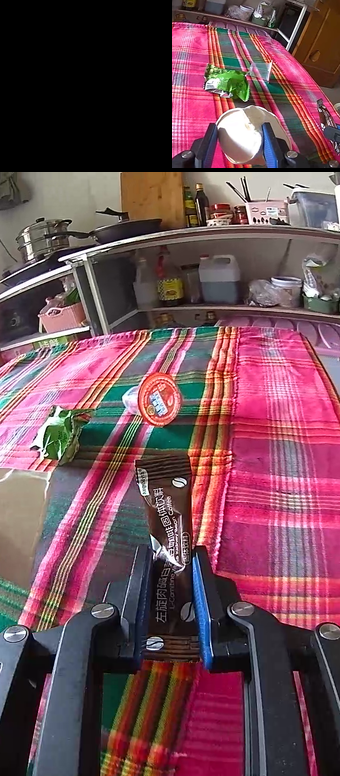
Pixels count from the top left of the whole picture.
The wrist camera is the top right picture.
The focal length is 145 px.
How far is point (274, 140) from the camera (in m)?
0.087
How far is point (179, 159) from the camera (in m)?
0.067
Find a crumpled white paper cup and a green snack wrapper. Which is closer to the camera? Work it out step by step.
Crumpled white paper cup: pixel (241, 137), depth ~ 10.3 cm
Green snack wrapper: pixel (228, 84), depth ~ 21.5 cm
Compare the depths: 10.3 < 21.5
Closer: crumpled white paper cup
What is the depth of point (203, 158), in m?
0.070
